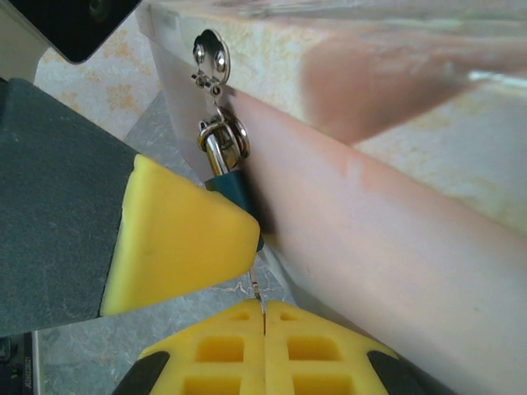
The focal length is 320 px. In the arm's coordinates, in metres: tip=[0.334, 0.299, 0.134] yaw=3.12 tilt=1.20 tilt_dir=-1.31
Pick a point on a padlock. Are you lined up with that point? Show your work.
Padlock: pixel (237, 191)
Going straight down, the gripper lands at: (268, 315)
Error right in the picture ~ 0.005 m, after correcting for the viewing angle (in raw pixels, the point is left of the landing spot)
Error up in the picture ~ 0.028 m
Picture right, in the arm's axes = (cos(yaw), sin(yaw)) = (cos(3.12), sin(3.12)) = (-1.000, 0.022)
Picture up, in the arm's axes = (-sin(yaw), cos(yaw)) = (-0.022, -1.000)
Move = error right * picture right + error up * picture up = 0.005 * (-1.000, 0.022) + 0.028 * (-0.022, -1.000) = (-0.006, -0.028) m
New position = tip + move = (0.334, 0.299) + (-0.006, -0.028) = (0.328, 0.271) m
Distance to move = sqrt((-0.006)**2 + (-0.028)**2) = 0.029 m
Lined up (within 0.02 m)? 0.029 >= 0.02, so no
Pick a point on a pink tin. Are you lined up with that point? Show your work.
Pink tin: pixel (395, 230)
Going straight down, the gripper lands at: (268, 315)
Error right in the picture ~ 0.046 m
Error up in the picture ~ -0.002 m
Picture right, in the arm's axes = (cos(yaw), sin(yaw)) = (cos(3.12), sin(3.12)) = (-1.000, 0.022)
Picture up, in the arm's axes = (-sin(yaw), cos(yaw)) = (-0.022, -1.000)
Move = error right * picture right + error up * picture up = 0.046 * (-1.000, 0.022) + (-0.002) * (-0.022, -1.000) = (-0.046, 0.003) m
New position = tip + move = (0.334, 0.299) + (-0.046, 0.003) = (0.288, 0.302) m
Distance to move = sqrt((-0.046)**2 + 0.003**2) = 0.046 m
Lined up (within 0.02 m)? 0.046 >= 0.02, so no
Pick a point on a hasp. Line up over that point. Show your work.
Hasp: pixel (212, 53)
Going straight down, the gripper lands at: (268, 315)
Error right in the picture ~ 0.019 m, after correcting for the viewing angle (in raw pixels, the point is left of the landing spot)
Error up in the picture ~ 0.047 m
Picture right, in the arm's axes = (cos(yaw), sin(yaw)) = (cos(3.12), sin(3.12)) = (-1.000, 0.022)
Picture up, in the arm's axes = (-sin(yaw), cos(yaw)) = (-0.022, -1.000)
Move = error right * picture right + error up * picture up = 0.019 * (-1.000, 0.022) + 0.047 * (-0.022, -1.000) = (-0.020, -0.047) m
New position = tip + move = (0.334, 0.299) + (-0.020, -0.047) = (0.314, 0.252) m
Distance to move = sqrt((-0.020)**2 + (-0.047)**2) = 0.051 m
Lined up before moving (within 0.02 m)? 0.051 >= 0.02, so no
